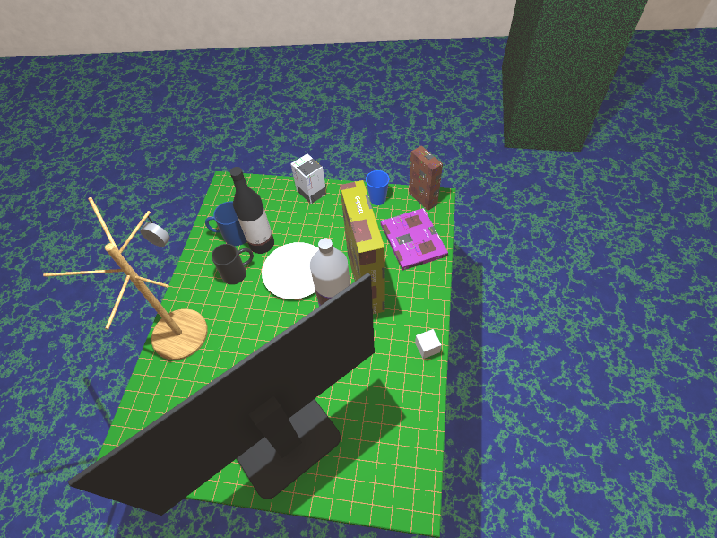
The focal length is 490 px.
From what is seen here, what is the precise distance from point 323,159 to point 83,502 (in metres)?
2.00

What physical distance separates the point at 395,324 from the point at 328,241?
1.142 ft

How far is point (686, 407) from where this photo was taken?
1.96m

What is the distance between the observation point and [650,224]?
8.063 feet

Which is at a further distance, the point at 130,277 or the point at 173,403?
the point at 173,403

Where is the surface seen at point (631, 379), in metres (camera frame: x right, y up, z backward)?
(1.137, -0.461, -2.028)

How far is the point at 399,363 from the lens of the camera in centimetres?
122.4

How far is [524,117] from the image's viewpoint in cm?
260.7

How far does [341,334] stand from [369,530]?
1186 millimetres

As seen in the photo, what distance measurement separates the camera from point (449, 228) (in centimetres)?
145.0

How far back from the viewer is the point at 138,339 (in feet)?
7.34

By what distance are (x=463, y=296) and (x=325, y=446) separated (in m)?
1.33

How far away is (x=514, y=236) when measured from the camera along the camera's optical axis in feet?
8.06

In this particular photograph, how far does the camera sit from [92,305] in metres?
2.35

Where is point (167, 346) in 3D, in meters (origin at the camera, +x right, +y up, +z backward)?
(-0.497, -0.202, -1.264)

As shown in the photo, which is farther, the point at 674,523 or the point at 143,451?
the point at 674,523

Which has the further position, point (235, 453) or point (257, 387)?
point (235, 453)
